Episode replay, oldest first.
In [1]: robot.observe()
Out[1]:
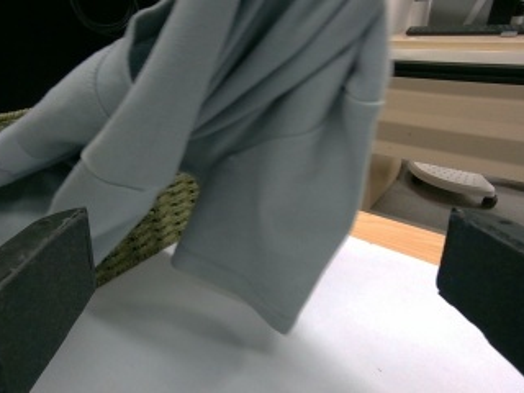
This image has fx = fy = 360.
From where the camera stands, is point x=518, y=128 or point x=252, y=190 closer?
point x=252, y=190
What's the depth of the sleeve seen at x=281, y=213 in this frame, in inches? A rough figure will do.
roughly 8 inches
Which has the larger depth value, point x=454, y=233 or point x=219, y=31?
point x=219, y=31
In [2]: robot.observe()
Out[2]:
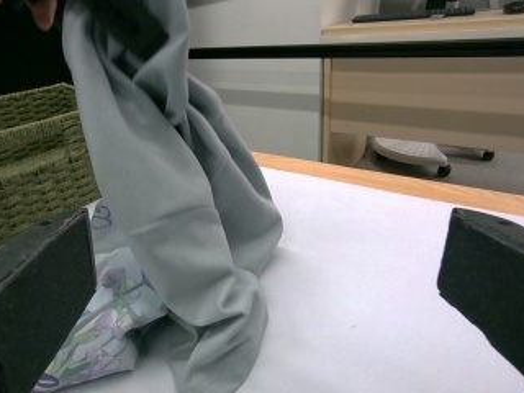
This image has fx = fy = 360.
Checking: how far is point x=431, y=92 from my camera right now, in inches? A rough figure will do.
roughly 52 inches
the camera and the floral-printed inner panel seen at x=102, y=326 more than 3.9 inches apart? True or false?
true
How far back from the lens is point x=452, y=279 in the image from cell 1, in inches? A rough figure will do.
roughly 4 inches
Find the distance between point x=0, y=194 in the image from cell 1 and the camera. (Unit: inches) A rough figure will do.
roughly 8 inches
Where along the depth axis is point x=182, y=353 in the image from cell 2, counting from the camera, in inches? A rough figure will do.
roughly 9 inches
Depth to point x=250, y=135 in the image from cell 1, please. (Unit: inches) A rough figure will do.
roughly 8 inches
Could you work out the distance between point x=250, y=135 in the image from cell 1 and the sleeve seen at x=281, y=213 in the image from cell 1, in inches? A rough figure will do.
roughly 2 inches
